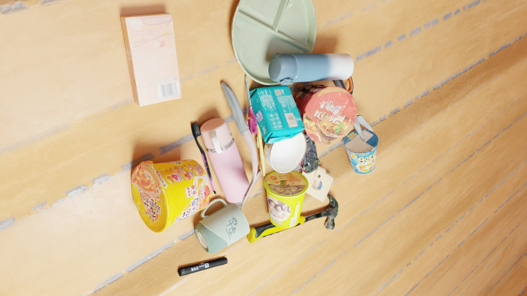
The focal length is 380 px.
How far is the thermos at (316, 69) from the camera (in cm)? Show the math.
Edge pixels: (268, 68), (354, 68)
Real span across the line of sight ≈ 19.4 cm
Span in pixels = 354 - 268 = 86 px
Depth = focal length · real span / span in pixels = 380 · 19.4 / 86 = 85.7 cm
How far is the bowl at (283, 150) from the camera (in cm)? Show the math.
Edge pixels: (266, 160), (306, 146)
Real span across the line of sight ≈ 10.5 cm
Span in pixels = √((306 - 266)² + (160 - 146)²) = 42 px
Depth = focal length · real span / span in pixels = 380 · 10.5 / 42 = 95.0 cm
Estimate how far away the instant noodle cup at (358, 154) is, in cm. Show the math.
Edge pixels: (363, 129), (363, 174)
Real span across the line of sight ≈ 13.3 cm
Span in pixels = 174 - 129 = 45 px
Depth = focal length · real span / span in pixels = 380 · 13.3 / 45 = 112.3 cm
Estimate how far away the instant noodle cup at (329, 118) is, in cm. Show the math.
Edge pixels: (297, 108), (357, 108)
Real span across the line of sight ≈ 14.3 cm
Span in pixels = 357 - 297 = 60 px
Depth = focal length · real span / span in pixels = 380 · 14.3 / 60 = 90.6 cm
